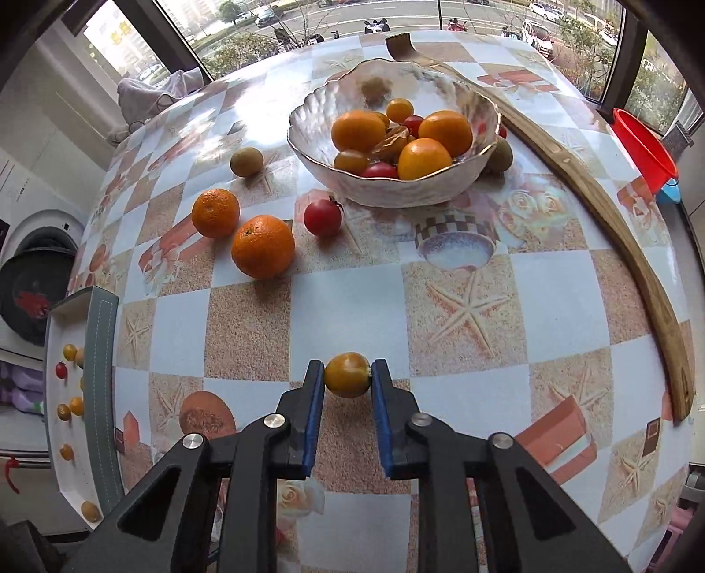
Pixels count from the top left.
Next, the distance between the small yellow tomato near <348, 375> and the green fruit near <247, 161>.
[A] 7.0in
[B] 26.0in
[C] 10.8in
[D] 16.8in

A

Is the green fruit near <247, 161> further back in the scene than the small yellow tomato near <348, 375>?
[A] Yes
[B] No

A

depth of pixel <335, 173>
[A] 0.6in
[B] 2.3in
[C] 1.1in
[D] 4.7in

D

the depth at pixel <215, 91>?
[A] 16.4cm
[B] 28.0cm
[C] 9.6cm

B

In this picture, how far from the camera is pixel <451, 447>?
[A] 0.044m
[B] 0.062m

B

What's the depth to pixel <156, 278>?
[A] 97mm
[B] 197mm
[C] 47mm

B

